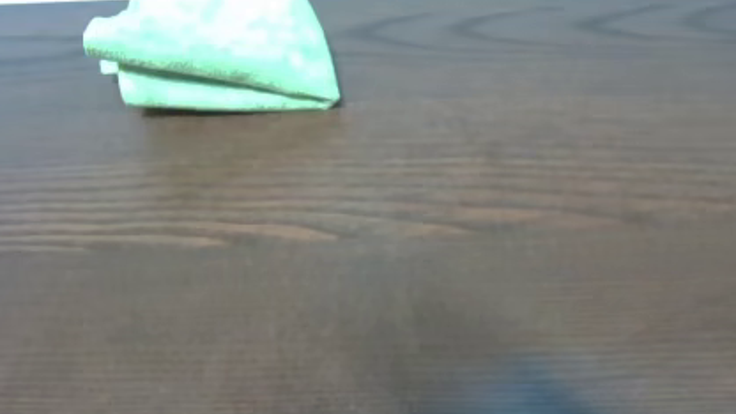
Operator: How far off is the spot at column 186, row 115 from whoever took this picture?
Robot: 17.1 inches
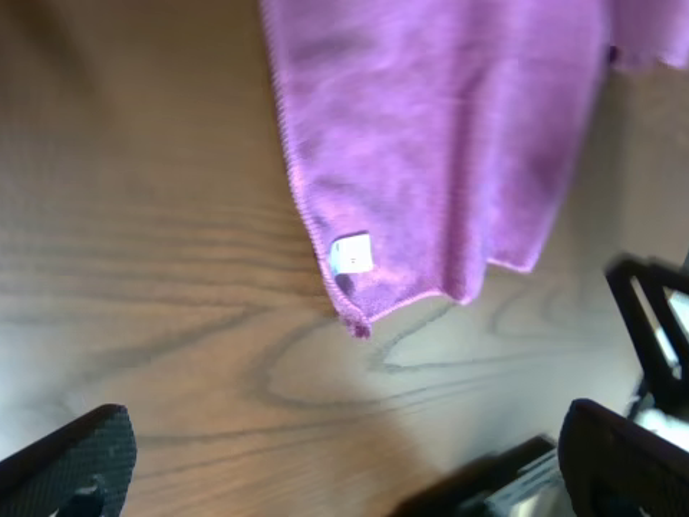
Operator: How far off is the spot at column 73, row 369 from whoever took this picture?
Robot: 7.3 inches
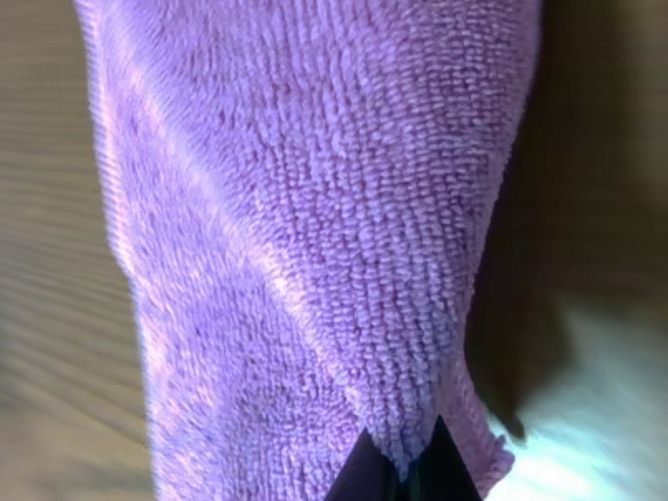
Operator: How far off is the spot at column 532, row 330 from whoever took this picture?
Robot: 4.5 inches
